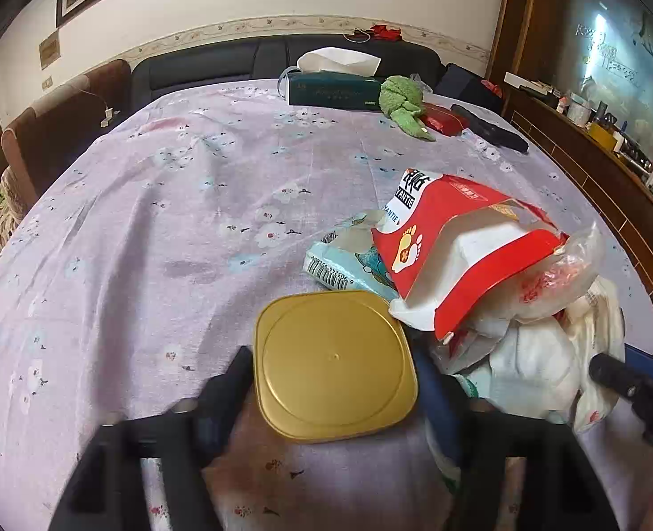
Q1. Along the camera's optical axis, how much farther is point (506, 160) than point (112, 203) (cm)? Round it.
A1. 10cm.

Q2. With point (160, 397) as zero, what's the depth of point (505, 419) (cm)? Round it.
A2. Looks like -5cm.

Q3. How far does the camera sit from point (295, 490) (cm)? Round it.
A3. Somewhere near 9cm.

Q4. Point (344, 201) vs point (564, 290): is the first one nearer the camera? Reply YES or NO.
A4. NO

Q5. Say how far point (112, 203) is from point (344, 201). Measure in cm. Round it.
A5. 23cm or so.

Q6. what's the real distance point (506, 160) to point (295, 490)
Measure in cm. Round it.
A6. Somewhere around 43cm.

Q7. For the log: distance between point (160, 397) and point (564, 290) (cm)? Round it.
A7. Around 19cm, point to point.

